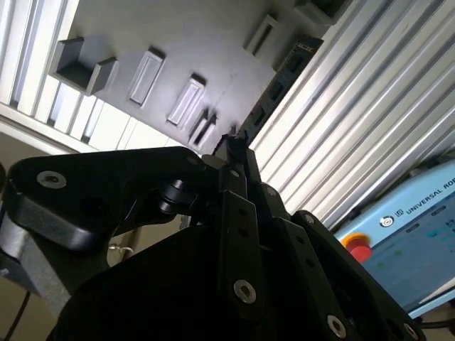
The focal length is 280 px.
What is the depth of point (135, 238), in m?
0.517
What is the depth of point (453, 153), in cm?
33.6
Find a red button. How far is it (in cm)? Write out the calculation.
Location: (359, 248)
Opposite edges: (352, 239), (368, 258)
Size in pixels = sqrt((368 - 352)**2 + (258 - 239)**2) = 25 px
Physical size ~ 3.0 cm
Distance = focal length * physical size / size in pixels = 280 * 3.0 / 25 = 33.6 cm
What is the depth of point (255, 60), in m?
0.278
